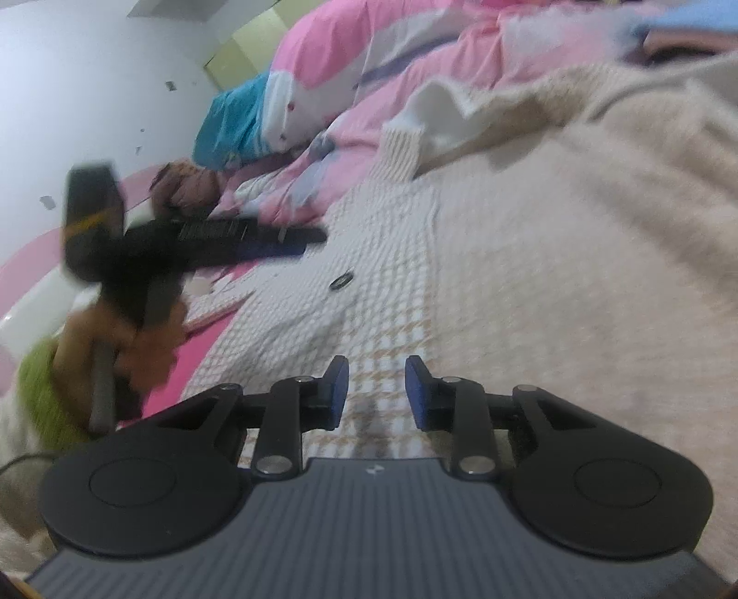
Pixel (x=208, y=156) and the dark button at pixel (x=341, y=281) are 0.840 m apart.
The offset in depth of the dark button at pixel (x=341, y=281) relative to pixel (x=286, y=451) is 0.274 m.
Taking depth into account, pixel (x=286, y=451) and pixel (x=155, y=118) are 2.201 m apart.
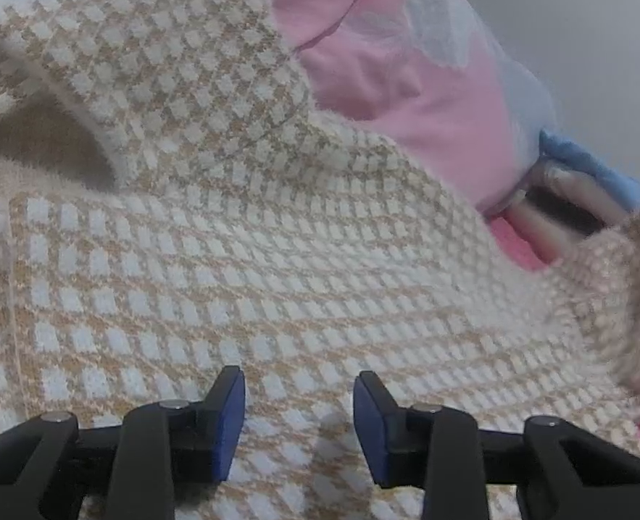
Pixel (x=180, y=171) and pixel (x=199, y=140) are 0.016 m apart.
The offset in depth of pixel (x=180, y=171) relative to pixel (x=18, y=69) is 0.037 m.
Taking depth into account, pixel (x=18, y=69) and pixel (x=180, y=33) are 0.069 m apart.
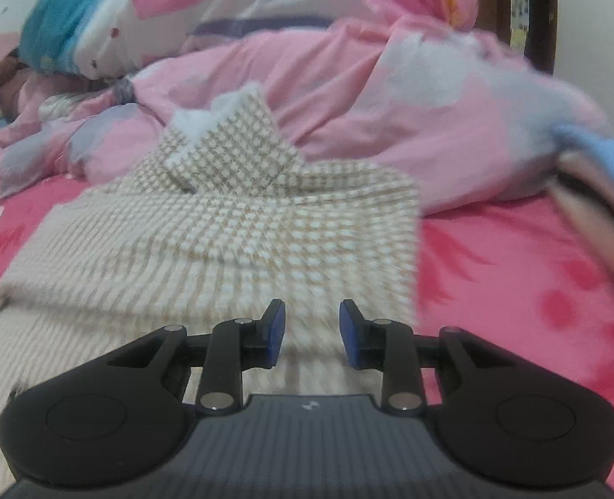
The pink sheet at pixel (x=519, y=278) and pixel (x=142, y=287) are 0.310 m apart.
Taking depth into account, pixel (x=392, y=39) and pixel (x=299, y=391) are 0.368 m apart.
